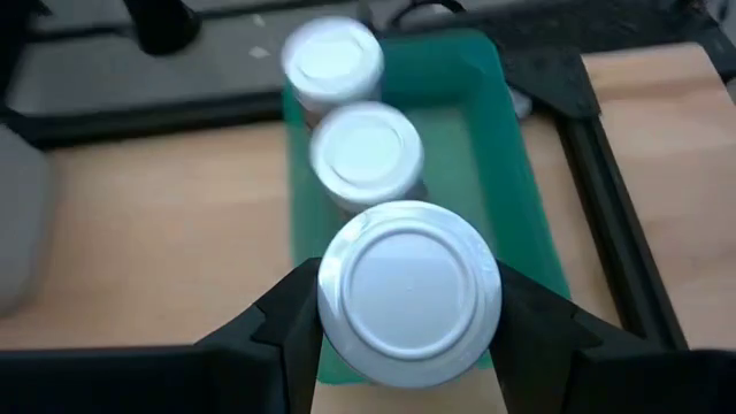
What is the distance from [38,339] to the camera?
9.41 inches

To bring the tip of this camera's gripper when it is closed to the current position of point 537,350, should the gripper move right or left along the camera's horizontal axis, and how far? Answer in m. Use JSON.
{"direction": "right", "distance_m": 0.020}

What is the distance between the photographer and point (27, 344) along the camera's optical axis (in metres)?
0.24

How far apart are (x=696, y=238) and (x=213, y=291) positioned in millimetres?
313

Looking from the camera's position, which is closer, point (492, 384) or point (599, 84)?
point (492, 384)

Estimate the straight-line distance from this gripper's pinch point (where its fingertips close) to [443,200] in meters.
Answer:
0.15

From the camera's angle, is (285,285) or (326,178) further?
(326,178)

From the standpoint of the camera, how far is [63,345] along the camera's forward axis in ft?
0.78

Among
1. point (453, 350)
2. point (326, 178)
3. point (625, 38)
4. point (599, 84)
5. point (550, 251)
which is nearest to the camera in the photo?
point (453, 350)

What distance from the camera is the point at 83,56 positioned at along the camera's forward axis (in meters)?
1.47

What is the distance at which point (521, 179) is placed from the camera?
0.20 meters

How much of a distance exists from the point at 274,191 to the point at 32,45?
189.1 centimetres

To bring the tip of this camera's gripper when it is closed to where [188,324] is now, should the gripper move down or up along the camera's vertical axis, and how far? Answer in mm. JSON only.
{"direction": "down", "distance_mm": 55}

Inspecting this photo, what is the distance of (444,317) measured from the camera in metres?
0.08

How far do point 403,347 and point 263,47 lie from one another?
5.087ft

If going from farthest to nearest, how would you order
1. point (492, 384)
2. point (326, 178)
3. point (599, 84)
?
point (599, 84) > point (492, 384) > point (326, 178)

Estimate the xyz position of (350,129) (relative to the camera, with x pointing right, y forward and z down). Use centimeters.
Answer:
(-0.9, 15.5, -3.3)

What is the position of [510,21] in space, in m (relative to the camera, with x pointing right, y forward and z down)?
(0.243, 0.649, -0.329)

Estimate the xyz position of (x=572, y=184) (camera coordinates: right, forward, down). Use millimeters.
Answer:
(138, 254, -17)

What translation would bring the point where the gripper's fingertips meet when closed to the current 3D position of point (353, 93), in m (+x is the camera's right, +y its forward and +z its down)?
(-0.018, 0.055, -0.069)

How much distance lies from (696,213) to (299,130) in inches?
10.28

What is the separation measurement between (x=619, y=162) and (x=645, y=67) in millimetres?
92

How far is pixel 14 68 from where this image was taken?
140.5cm

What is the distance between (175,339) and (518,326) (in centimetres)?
22.8

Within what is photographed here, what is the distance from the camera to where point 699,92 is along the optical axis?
0.907 ft

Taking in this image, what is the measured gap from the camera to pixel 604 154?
0.24 meters
